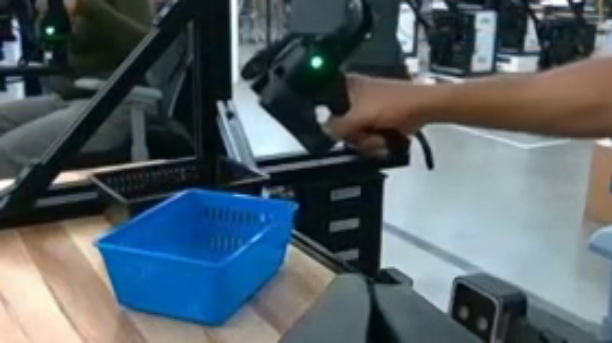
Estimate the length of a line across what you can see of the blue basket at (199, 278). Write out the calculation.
Real span: about 15.4 cm
Edges: (97, 243), (279, 267)
Span in pixels = sqrt((279 - 97)^2 + (267 - 243)^2) = 184 px
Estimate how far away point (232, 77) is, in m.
0.803
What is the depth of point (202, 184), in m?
0.794
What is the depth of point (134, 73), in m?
0.753
